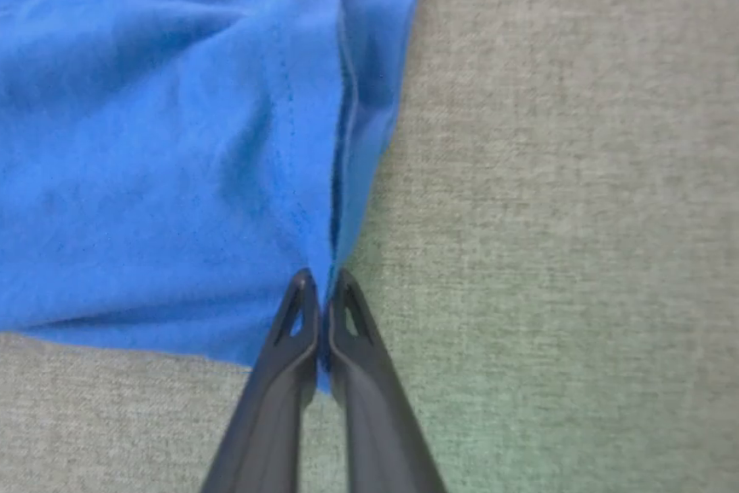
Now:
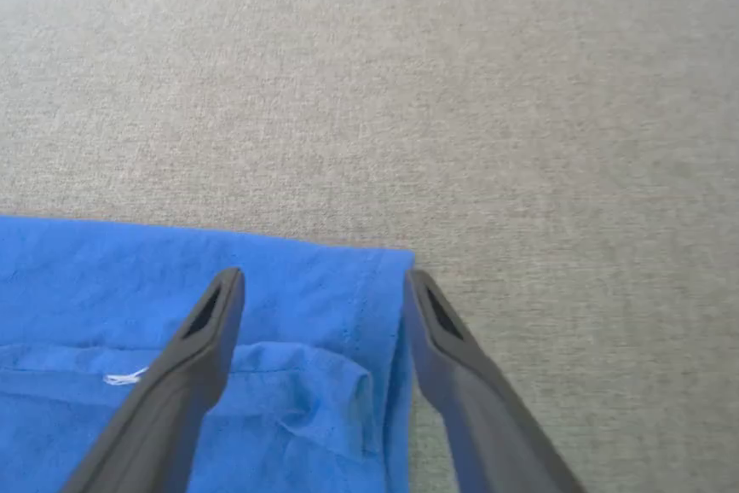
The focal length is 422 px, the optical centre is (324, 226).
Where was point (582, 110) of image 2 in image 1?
out of view
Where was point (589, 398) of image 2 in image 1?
[729, 191]
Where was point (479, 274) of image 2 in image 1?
[584, 9]
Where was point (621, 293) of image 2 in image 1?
out of view
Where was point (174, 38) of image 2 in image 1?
out of view
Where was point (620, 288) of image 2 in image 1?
out of view
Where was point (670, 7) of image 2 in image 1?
out of view
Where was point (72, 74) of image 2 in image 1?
out of view
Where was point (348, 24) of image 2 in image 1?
out of view
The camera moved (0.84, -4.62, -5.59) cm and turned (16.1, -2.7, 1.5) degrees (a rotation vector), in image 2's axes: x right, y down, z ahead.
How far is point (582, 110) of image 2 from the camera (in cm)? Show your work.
Same point in image 1: out of view, so can't triangulate
Depth by eye ~ 20.2 cm
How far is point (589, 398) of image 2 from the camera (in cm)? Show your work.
Same point in image 1: (729, 191)
Lens distortion: too large to triangulate
Depth by eye ~ 14.9 cm
